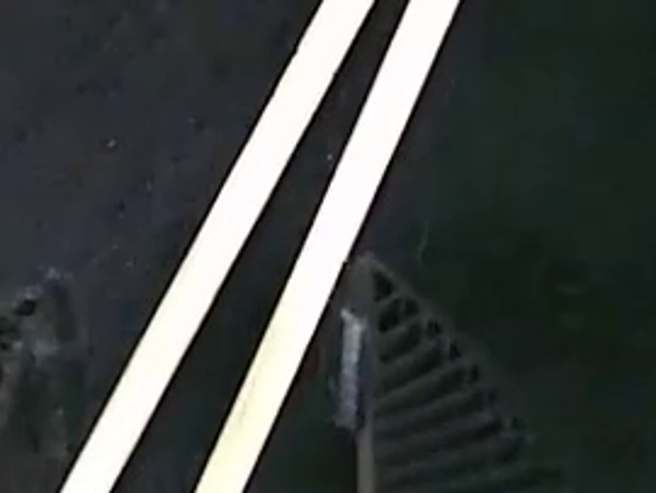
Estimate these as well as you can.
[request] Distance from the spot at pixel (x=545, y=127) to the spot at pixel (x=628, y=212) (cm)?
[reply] Just about 1.6 centimetres.
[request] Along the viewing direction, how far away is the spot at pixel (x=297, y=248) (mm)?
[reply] About 148 millimetres from the camera.
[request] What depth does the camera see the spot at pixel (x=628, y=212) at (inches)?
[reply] 6.1 inches, roughly.
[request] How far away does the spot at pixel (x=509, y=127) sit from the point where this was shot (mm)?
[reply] Close to 150 millimetres.
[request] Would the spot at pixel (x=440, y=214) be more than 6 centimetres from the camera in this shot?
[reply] Yes
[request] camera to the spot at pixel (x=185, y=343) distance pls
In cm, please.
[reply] 14.7 centimetres or so.
